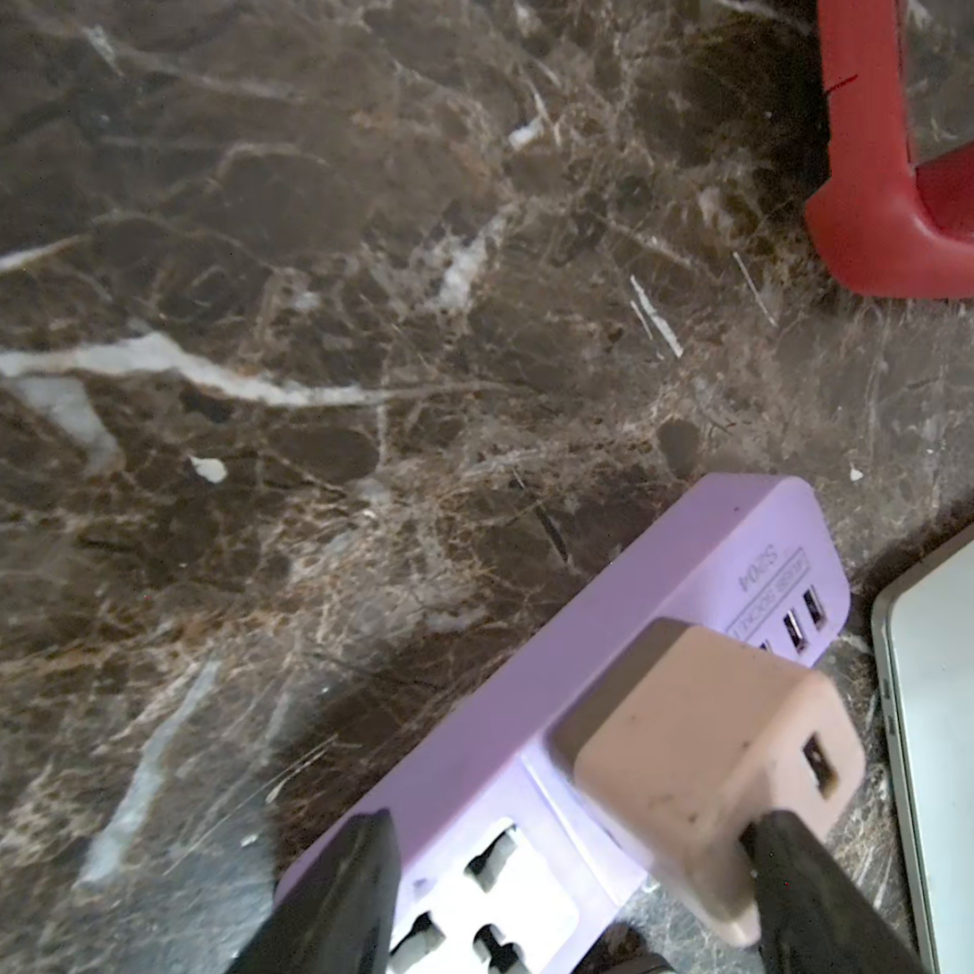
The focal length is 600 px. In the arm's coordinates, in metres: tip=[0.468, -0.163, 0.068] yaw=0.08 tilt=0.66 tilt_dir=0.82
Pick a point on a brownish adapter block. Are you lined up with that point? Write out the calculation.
Brownish adapter block: at (710, 734)
Where the gripper would land if lowered vertically: (486, 758)
Error right in the picture ~ 0.023 m
Error up in the picture ~ 0.014 m
Picture right, in the arm's axes = (cos(yaw), sin(yaw)) = (cos(0.08), sin(0.08)) = (0.997, 0.080)
Picture up, in the arm's axes = (-sin(yaw), cos(yaw)) = (-0.080, 0.997)
Move = error right * picture right + error up * picture up = 0.023 * (0.997, 0.080) + 0.014 * (-0.080, 0.997) = (0.022, 0.016) m
Target = tip + move = (0.468, -0.163) + (0.022, 0.016) = (0.490, -0.147) m
Length of the move = sqrt(0.022**2 + 0.016**2) = 0.027 m
Lined up (within 0.02 m)? 0.027 >= 0.02, so no
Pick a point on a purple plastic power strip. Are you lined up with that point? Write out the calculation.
Purple plastic power strip: at (728, 559)
Where the gripper would land if lowered vertically: (486, 758)
Error right in the picture ~ 0.063 m
Error up in the picture ~ 0.035 m
Picture right, in the arm's axes = (cos(yaw), sin(yaw)) = (cos(0.08), sin(0.08)) = (0.997, 0.080)
Picture up, in the arm's axes = (-sin(yaw), cos(yaw)) = (-0.080, 0.997)
Move = error right * picture right + error up * picture up = 0.063 * (0.997, 0.080) + 0.035 * (-0.080, 0.997) = (0.060, 0.040) m
Target = tip + move = (0.468, -0.163) + (0.060, 0.040) = (0.528, -0.123) m
Length of the move = sqrt(0.060**2 + 0.040**2) = 0.072 m
Lined up (within 0.02 m)? 0.072 >= 0.02, so no
